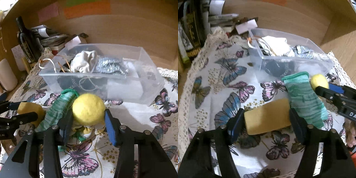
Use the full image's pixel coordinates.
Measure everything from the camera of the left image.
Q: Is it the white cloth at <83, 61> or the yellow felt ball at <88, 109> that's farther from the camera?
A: the white cloth
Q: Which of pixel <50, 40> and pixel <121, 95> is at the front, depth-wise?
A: pixel <121, 95>
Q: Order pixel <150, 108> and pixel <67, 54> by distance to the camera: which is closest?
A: pixel <150, 108>
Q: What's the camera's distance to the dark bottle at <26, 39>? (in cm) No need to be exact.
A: approximately 21 cm
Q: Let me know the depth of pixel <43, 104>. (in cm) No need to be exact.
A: approximately 19 cm
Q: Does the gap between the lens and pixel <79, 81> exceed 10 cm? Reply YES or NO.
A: YES
